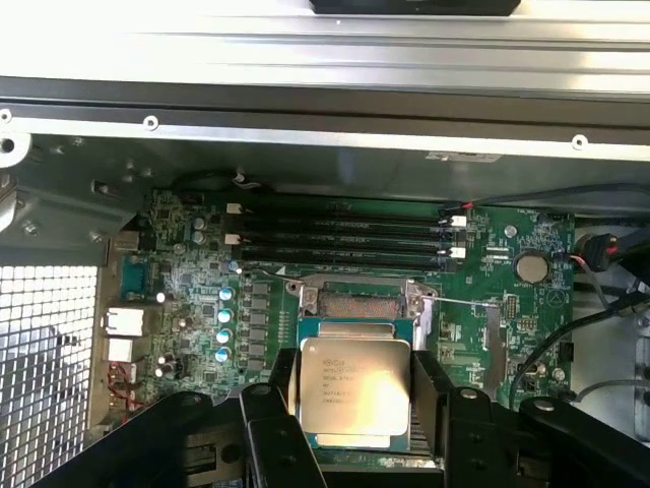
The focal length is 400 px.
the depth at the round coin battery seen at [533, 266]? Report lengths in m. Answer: 0.272 meters.
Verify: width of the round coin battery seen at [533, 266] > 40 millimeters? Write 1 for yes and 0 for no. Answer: 0
